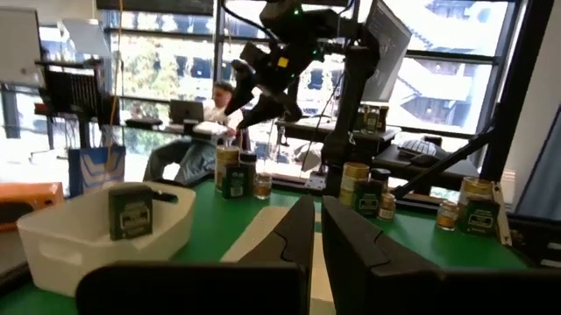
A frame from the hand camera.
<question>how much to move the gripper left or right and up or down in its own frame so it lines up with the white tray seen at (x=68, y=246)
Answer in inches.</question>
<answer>9.8 to the left, 5.5 down</answer>
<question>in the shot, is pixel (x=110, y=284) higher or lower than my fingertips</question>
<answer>lower</answer>
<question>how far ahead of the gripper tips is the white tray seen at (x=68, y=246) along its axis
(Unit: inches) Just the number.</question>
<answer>6.4</answer>
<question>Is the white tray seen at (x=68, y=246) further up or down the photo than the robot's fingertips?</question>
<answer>down</answer>
